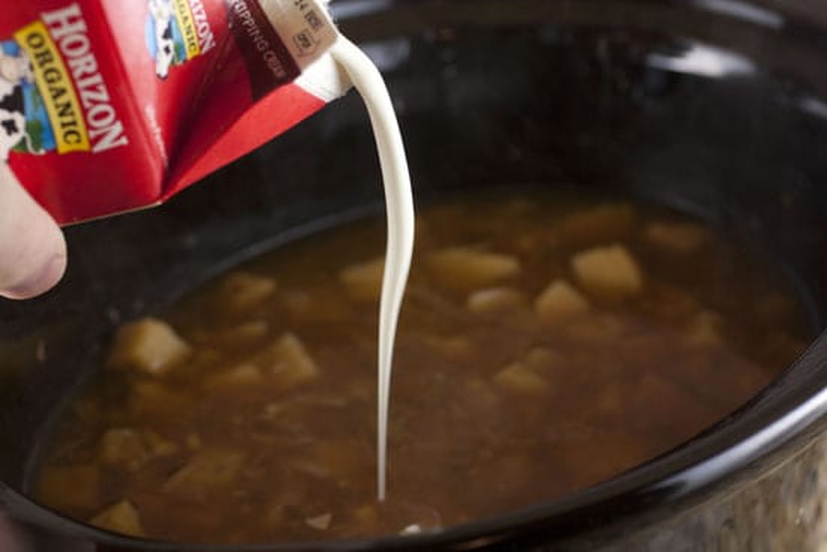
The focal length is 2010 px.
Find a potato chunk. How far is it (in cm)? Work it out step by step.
Pixel: (471, 266)
Edges: (427, 266), (519, 268)
Apparent size = √((519 − 427)² + (268 − 266)²) = 92 px
Actual size ≈ 3.1 cm
Distance = focal length × actual size / apparent size = 2010 × 3.1 / 92 = 67.7 cm
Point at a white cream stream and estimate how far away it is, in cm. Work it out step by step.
Pixel: (394, 226)
Edges: (349, 41), (385, 492)
Apparent size = √((385 − 349)² + (492 − 41)²) = 452 px
Actual size ≈ 12.6 cm
Distance = focal length × actual size / apparent size = 2010 × 12.6 / 452 = 56.0 cm
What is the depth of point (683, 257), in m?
0.679
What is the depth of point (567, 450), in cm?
58.8
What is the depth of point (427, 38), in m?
0.707
